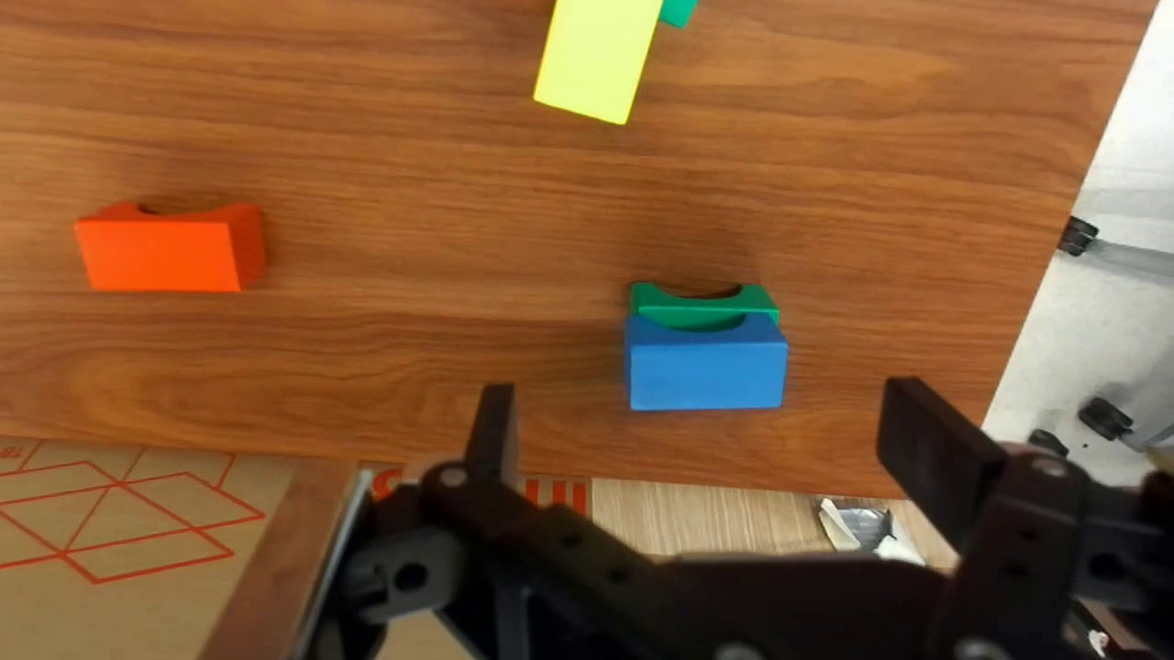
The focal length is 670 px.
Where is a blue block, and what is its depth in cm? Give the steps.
Location: (706, 374)
Opposite edges: (626, 362), (785, 360)
Size in the image = √((785 - 626)² + (362 - 360)²) = 159 px
Actual size ≈ 6.5 cm
Distance = focal length · actual size / size in the image = 670 · 6.5 / 159 = 27.4 cm
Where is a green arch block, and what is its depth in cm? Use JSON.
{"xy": [703, 302], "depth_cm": 30.0}
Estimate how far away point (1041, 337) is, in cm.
127.6
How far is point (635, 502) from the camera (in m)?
0.375
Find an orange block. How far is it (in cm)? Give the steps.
Location: (166, 254)
Opposite edges: (170, 213), (170, 291)
Size in the image = 291 - 213 = 78 px
Actual size ≈ 3.3 cm
Distance = focal length · actual size / size in the image = 670 · 3.3 / 78 = 28.3 cm
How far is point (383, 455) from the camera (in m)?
0.363
